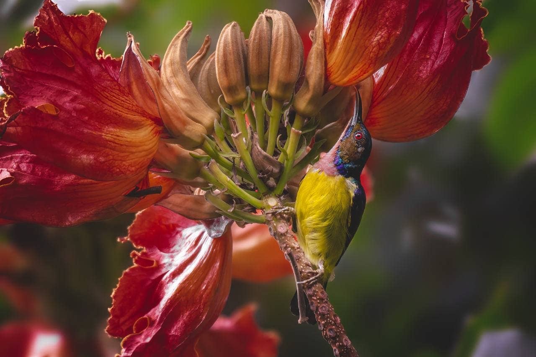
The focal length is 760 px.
(1) The cluster of buds @ (246, 114) is how far from the camera?
[a] 389 mm
[b] 248 mm
[c] 159 mm
[d] 608 mm
Solution: a
(2) How wide is the flower @ (178, 291), for grasping purposes?
[a] 44 mm
[b] 19 mm
[c] 66 mm
[d] 29 mm
Solution: c
(3) the bird @ (332, 202) how wide
[a] 10 mm
[b] 18 mm
[c] 32 mm
Solution: c
(4) Is the cluster of buds @ (246, 114)'s width under 60 mm?
[a] No
[b] Yes
Solution: a
(5) longest dimension the brown flower bud @ (168, 103)
[a] 117 mm
[b] 231 mm
[c] 457 mm
[d] 59 mm
Solution: d
(6) Estimate the actual length of the bird @ (332, 202).
[a] 66 mm
[b] 38 mm
[c] 198 mm
[d] 114 mm
Solution: d
(7) In this picture, how far from the camera is the bird @ (332, 202)?
[a] 250 mm
[b] 374 mm
[c] 167 mm
Solution: b
